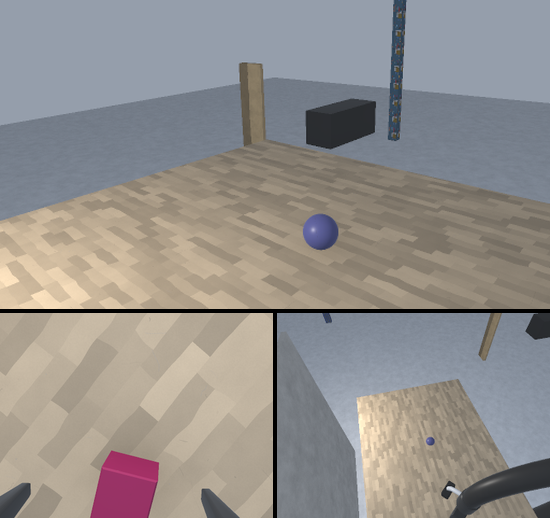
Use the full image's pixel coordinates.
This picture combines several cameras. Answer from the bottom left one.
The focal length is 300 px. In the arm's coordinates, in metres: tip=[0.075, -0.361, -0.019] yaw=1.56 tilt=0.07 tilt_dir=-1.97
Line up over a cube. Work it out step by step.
Cube: at (125, 491)
Spot straight below the gripper: (120, 480)
Error right in the picture ≈ 0.003 m
Error up in the picture ≈ -0.006 m
Picture right, in the arm's axes = (cos(yaw), sin(yaw)) = (cos(1.56), sin(1.56)) = (0.011, 1.000)
Picture up, in the arm's axes = (-sin(yaw), cos(yaw)) = (-1.000, 0.011)
Move = error right * picture right + error up * picture up = 0.003 * (0.011, 1.000) + (-0.006) * (-1.000, 0.011) = (0.006, 0.003) m
Target = tip + move = (0.075, -0.361) + (0.006, 0.003) = (0.081, -0.358) m
Distance to move = sqrt(0.006^2 + 0.003^2) = 0.007 m
Lined up to begin with (within 0.02 m)? 0.007 < 0.02, so yes
